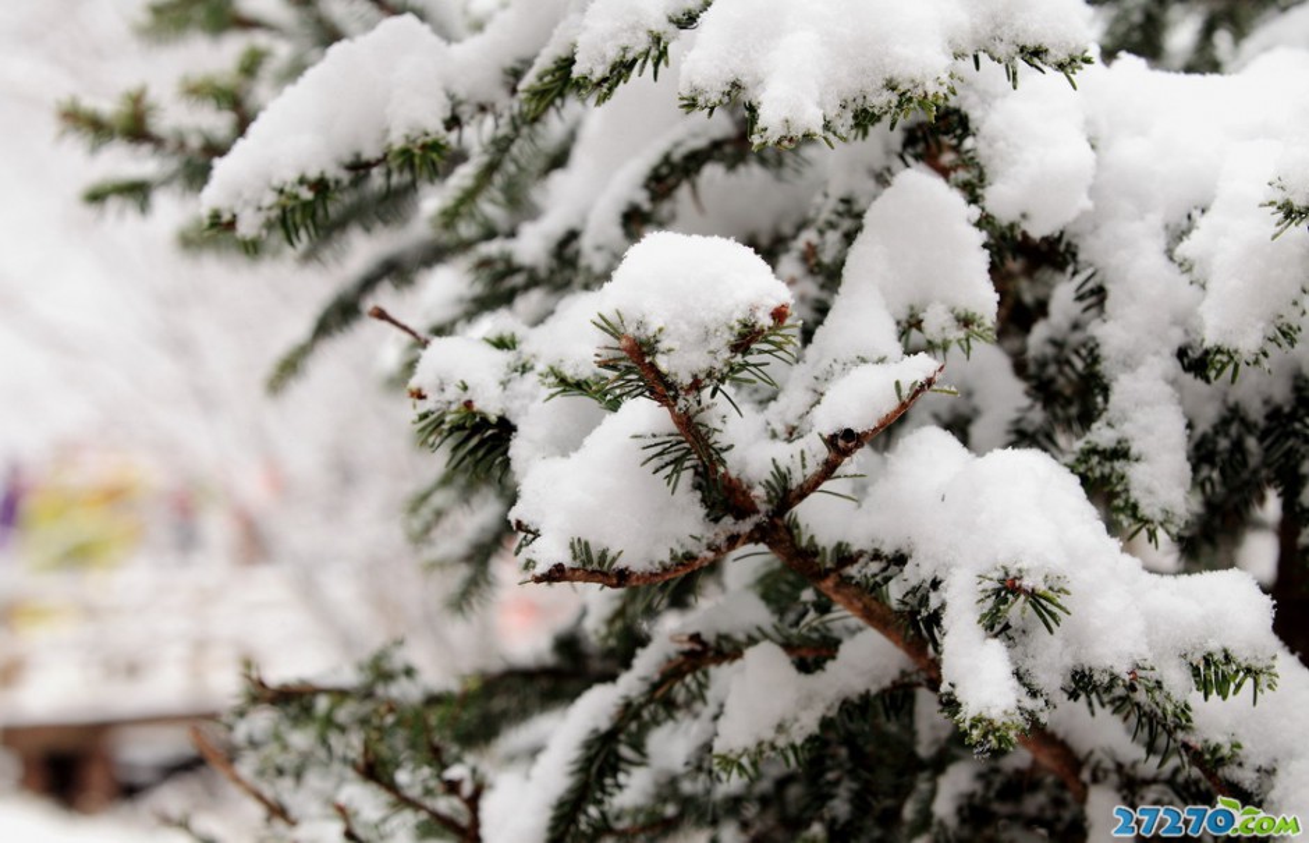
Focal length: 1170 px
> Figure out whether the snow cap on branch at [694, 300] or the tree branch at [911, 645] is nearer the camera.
snow cap on branch
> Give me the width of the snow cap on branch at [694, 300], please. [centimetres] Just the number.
7.0
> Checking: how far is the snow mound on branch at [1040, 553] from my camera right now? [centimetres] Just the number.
45.7
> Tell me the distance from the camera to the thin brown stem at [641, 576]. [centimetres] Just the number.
47.7
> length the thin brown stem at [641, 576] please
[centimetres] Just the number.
9.1
